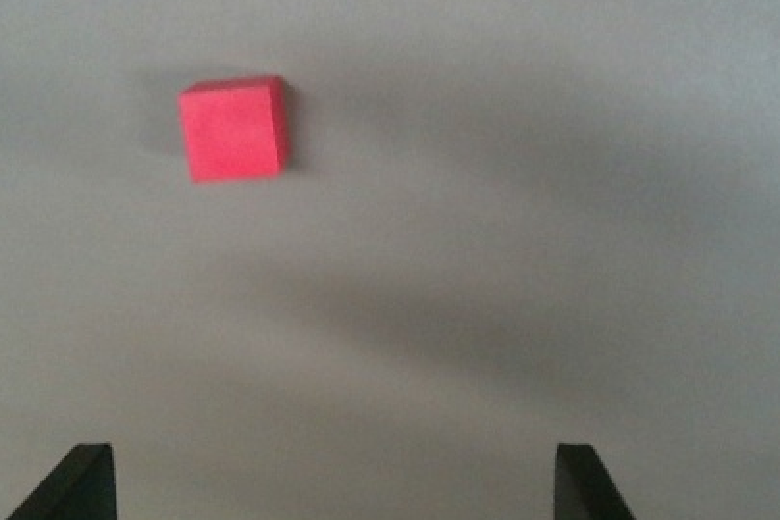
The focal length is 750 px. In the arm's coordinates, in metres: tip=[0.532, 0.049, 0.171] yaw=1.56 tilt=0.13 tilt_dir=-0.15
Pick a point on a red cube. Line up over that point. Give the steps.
Red cube: at (234, 120)
Spot straight below the gripper: (366, 266)
Offset right in the picture ≈ -0.046 m
Offset up in the picture ≈ 0.071 m
Picture right, in the arm's axes = (cos(yaw), sin(yaw)) = (cos(1.56), sin(1.56)) = (0.011, 1.000)
Picture up, in the arm's axes = (-sin(yaw), cos(yaw)) = (-1.000, 0.011)
Move = offset right · picture right + offset up · picture up = -0.046 · (0.011, 1.000) + 0.071 · (-1.000, 0.011) = (-0.072, -0.045) m
New position = tip + move = (0.532, 0.049) + (-0.072, -0.045) = (0.460, 0.004) m
Distance to move = √((-0.072)² + (-0.045)²) = 0.085 m
Lined up before the move (within 0.02 m)? 0.085 ≥ 0.02, so no
